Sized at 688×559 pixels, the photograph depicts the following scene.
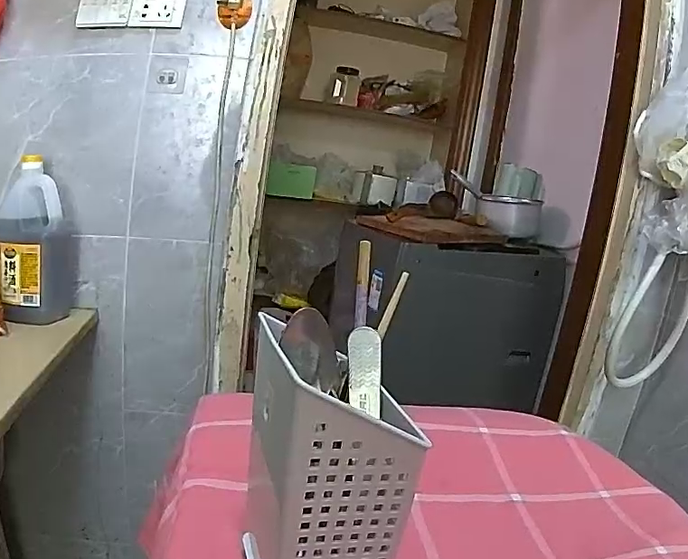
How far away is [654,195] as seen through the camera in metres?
0.96

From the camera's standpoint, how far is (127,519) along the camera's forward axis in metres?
0.94

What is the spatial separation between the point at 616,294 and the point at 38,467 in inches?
45.49

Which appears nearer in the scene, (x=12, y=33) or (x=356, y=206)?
(x=12, y=33)

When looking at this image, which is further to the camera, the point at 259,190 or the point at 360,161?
the point at 360,161

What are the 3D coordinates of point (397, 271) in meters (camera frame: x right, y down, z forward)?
(0.125, -0.019, 1.323)

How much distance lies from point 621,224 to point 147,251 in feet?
2.85

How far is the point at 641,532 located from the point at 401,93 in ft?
6.67

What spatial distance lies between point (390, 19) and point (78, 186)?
1.65 m

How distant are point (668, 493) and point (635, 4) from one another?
1027mm

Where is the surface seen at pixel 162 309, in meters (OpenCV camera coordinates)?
(-0.295, 0.040, 0.878)

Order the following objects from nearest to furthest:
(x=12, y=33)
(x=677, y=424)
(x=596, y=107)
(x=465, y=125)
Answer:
(x=12, y=33)
(x=677, y=424)
(x=596, y=107)
(x=465, y=125)

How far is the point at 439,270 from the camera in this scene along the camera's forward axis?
1.34 m

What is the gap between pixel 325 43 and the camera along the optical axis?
7.089 feet

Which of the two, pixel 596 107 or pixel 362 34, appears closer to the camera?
pixel 596 107

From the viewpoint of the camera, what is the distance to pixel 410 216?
5.155 ft

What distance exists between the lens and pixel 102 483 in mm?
914

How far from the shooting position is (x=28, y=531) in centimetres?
89.9

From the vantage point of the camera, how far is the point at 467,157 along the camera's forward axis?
2146mm

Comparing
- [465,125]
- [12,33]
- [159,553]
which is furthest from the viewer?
[465,125]

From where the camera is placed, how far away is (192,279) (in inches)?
34.66

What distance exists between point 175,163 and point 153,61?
0.17 m

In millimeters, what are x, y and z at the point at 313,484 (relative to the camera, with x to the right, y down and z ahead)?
(-15, 99, 257)
